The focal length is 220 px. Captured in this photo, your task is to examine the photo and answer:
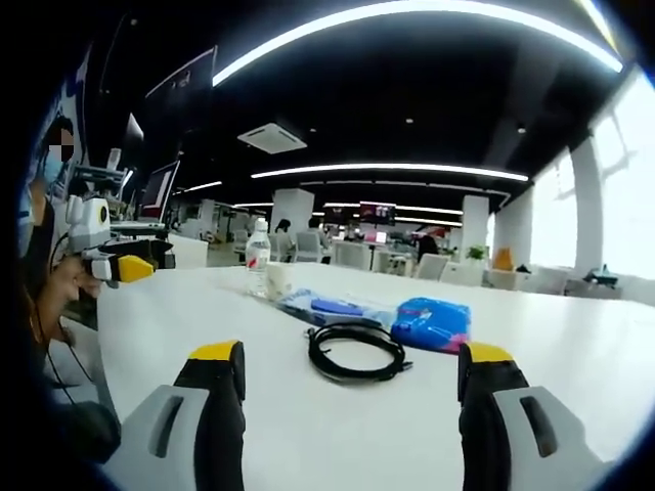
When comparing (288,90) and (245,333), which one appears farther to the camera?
(288,90)

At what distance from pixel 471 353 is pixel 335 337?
0.881ft

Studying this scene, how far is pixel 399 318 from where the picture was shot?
1.114 feet

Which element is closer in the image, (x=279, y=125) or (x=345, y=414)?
(x=345, y=414)

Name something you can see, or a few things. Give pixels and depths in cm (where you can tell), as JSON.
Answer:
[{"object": "cup", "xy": [277, 280], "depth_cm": 46.9}, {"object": "cable", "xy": [358, 350]}, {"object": "pouch", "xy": [432, 322], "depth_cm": 31.7}, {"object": "packet", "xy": [333, 307], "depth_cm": 42.9}]

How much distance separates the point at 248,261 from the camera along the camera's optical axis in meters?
0.50

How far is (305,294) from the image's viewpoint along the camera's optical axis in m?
0.51

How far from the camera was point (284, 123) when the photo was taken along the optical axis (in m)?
2.78

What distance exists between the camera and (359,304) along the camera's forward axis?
55.8 cm

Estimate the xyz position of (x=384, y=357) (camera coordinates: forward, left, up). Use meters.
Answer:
(0.277, -0.056, -0.155)

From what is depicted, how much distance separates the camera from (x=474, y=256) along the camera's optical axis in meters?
2.84

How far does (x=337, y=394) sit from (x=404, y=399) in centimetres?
7.2

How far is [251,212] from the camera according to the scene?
4555 millimetres

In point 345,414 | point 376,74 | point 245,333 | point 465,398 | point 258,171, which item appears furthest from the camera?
point 258,171

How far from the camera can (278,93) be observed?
2.13 m

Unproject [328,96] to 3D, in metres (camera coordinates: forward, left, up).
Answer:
(2.207, 0.213, 1.894)

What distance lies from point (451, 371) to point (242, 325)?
33.1 centimetres

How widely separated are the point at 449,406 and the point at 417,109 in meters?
2.96
